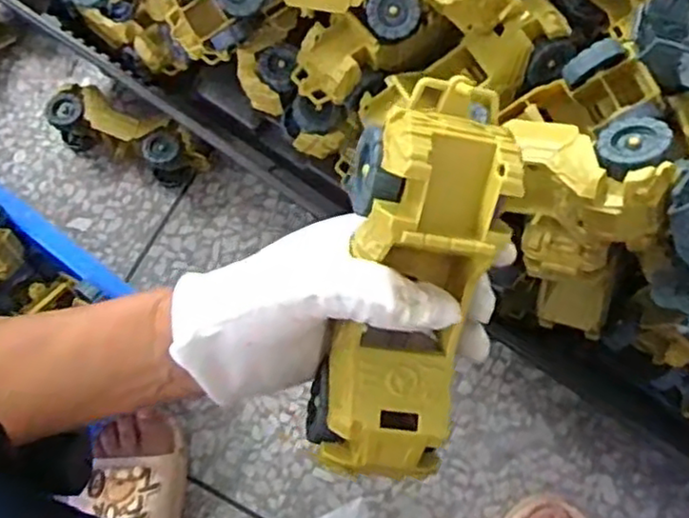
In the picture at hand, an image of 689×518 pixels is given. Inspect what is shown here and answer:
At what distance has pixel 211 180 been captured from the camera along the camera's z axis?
744mm

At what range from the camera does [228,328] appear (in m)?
0.278

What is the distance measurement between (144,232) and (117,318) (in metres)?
0.460

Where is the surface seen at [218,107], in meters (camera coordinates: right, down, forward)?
(-0.114, -0.138, 0.621)

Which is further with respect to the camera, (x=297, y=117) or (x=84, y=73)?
(x=84, y=73)

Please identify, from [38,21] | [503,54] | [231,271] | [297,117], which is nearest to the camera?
[231,271]

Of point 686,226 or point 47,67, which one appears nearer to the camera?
point 686,226

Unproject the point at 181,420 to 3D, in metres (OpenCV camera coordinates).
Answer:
(-0.160, 0.158, 0.671)

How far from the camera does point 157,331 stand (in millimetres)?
293

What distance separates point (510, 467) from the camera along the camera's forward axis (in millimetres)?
669

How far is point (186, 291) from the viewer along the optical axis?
0.954 ft

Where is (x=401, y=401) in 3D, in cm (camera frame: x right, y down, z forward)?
(2.4, 6.0, 28.9)

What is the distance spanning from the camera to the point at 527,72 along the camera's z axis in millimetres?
499

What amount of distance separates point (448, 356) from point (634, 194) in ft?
0.472

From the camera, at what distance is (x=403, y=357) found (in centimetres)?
29.2

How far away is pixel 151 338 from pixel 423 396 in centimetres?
11.9

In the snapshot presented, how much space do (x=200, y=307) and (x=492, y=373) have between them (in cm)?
46.3

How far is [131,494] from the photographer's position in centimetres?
60.3

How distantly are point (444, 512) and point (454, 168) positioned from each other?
19.28 inches

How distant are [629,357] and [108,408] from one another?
0.423 m

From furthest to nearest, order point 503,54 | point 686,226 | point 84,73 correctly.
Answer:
point 84,73 > point 503,54 > point 686,226

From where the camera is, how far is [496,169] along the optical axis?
25.7 cm

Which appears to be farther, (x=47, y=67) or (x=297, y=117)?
(x=47, y=67)
